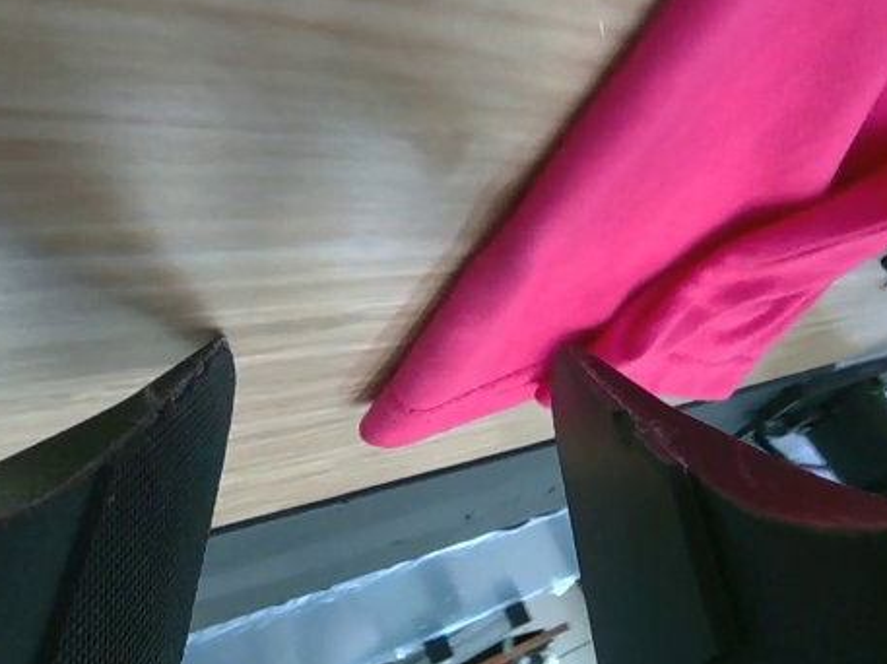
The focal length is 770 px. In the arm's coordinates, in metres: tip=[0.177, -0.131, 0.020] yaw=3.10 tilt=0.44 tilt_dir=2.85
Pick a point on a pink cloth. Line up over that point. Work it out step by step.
Pink cloth: pixel (827, 76)
Spot straight below the gripper: (367, 299)
Offset right in the image ≈ 0.098 m
Offset up in the image ≈ 0.031 m
Image right, in the arm's axes = (cos(yaw), sin(yaw)) = (cos(3.10), sin(3.10)) = (-0.999, 0.042)
Image up, in the arm's axes = (-sin(yaw), cos(yaw)) = (-0.042, -0.999)
Move = offset right × image right + offset up × image up = 0.098 × (-0.999, 0.042) + 0.031 × (-0.042, -0.999) = (-0.099, -0.027) m
Target = tip + move = (0.177, -0.131) + (-0.099, -0.027) = (0.078, -0.158) m
Length of the move = √((-0.099)² + (-0.027)²) = 0.103 m
Lined up before moving (within 0.02 m)? 0.103 ≥ 0.02, so no
